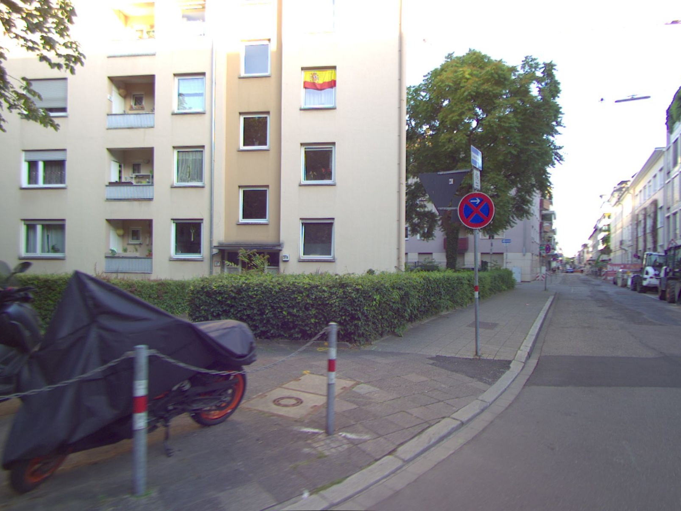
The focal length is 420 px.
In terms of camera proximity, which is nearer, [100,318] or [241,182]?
[100,318]

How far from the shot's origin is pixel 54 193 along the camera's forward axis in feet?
55.3

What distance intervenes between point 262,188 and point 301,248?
14.1 feet

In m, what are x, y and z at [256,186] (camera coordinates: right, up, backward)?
(-3.34, 2.62, -16.54)

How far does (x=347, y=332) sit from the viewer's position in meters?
7.66

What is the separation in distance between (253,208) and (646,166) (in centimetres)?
5160

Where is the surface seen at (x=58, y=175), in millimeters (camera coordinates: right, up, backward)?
(-11904, 3259, -17373)

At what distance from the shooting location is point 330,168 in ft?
52.3

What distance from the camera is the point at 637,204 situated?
57812 mm

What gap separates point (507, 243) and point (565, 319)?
102 feet

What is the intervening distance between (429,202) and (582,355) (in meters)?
3.73

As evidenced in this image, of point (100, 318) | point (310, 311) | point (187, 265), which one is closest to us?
point (100, 318)

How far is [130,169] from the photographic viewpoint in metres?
18.0

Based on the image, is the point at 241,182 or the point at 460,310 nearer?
the point at 460,310

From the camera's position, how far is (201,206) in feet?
53.2

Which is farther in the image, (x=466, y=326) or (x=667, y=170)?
(x=667, y=170)

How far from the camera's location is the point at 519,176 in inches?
948

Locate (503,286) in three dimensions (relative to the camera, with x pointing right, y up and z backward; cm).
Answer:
(978, -180, -2555)

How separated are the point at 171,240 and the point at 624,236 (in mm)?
74866

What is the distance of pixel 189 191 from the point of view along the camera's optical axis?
642 inches

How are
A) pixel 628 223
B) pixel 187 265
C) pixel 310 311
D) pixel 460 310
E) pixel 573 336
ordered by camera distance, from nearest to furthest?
pixel 310 311 → pixel 573 336 → pixel 460 310 → pixel 187 265 → pixel 628 223

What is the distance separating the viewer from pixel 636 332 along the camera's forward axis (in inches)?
387

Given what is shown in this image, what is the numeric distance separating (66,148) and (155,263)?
5.91 meters
